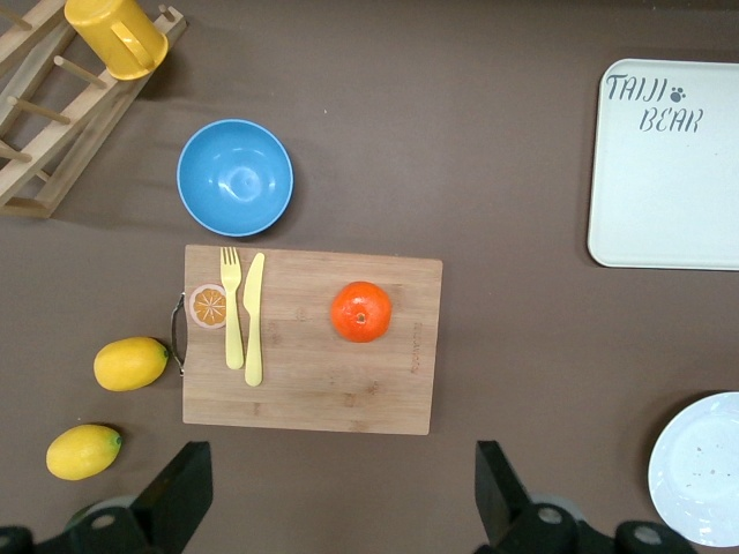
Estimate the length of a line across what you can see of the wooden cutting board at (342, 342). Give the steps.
Physical size: about 32.1 cm
Opposite edges: (188, 333), (434, 348)
Size in the image = sqrt((434 - 188)^2 + (348 - 333)^2) = 246 px
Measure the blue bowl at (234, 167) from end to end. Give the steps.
Physical size: about 13.7 cm
Opposite edges: (234, 119), (234, 236)
Size in the image = 236 - 119 = 117 px
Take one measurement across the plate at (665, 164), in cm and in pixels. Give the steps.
Physical size: about 26.9 cm
Opposite edges: (663, 267), (668, 61)
Size in the image = sqrt((668 - 663)^2 + (267 - 61)^2) = 206 px
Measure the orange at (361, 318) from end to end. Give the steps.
Physical size: about 7.2 cm
Opposite edges: (361, 282), (361, 342)
Size in the image = 342 - 282 = 60 px
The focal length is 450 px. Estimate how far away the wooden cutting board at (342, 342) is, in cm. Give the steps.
Distance from the camera = focal length * physical size / size in the image = 450 * 32.1 / 246 = 58.7 cm
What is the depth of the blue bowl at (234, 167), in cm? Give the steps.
Distance from the camera = focal length * physical size / size in the image = 450 * 13.7 / 117 = 52.7 cm
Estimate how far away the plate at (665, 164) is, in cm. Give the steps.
Distance from the camera = focal length * physical size / size in the image = 450 * 26.9 / 206 = 58.8 cm
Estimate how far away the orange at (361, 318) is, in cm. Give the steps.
Distance from the camera = focal length * physical size / size in the image = 450 * 7.2 / 60 = 54.0 cm
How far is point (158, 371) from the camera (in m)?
0.56
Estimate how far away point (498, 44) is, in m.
0.57
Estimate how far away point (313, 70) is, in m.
0.57
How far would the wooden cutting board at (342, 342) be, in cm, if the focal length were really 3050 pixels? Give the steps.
Distance from the camera = focal length * physical size / size in the image = 3050 * 32.1 / 246 = 398.0 cm
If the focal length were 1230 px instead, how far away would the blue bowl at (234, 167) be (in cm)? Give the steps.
Distance from the camera = focal length * physical size / size in the image = 1230 * 13.7 / 117 = 144.0 cm
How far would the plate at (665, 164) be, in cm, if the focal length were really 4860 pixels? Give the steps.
Distance from the camera = focal length * physical size / size in the image = 4860 * 26.9 / 206 = 634.6 cm
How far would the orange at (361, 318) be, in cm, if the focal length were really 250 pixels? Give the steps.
Distance from the camera = focal length * physical size / size in the image = 250 * 7.2 / 60 = 30.0 cm
